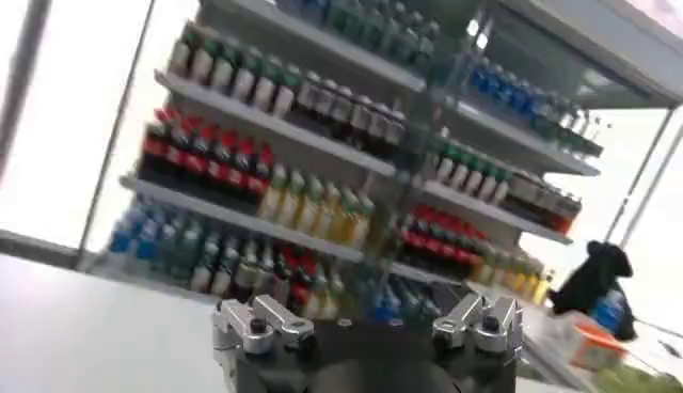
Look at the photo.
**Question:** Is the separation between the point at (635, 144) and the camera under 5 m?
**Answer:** yes

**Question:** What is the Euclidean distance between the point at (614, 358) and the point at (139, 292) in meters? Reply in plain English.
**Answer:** ~1.16 m

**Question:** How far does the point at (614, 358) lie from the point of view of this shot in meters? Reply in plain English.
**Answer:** 0.95 m, roughly.

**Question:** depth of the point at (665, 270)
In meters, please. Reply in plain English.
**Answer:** The point at (665, 270) sits about 2.56 m away.

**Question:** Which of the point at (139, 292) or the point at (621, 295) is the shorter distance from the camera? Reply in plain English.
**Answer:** I'd say the point at (139, 292).

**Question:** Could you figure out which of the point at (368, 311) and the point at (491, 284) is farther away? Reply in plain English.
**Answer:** The point at (491, 284) is further.

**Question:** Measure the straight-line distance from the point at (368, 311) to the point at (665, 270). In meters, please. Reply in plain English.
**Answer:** About 2.59 m.

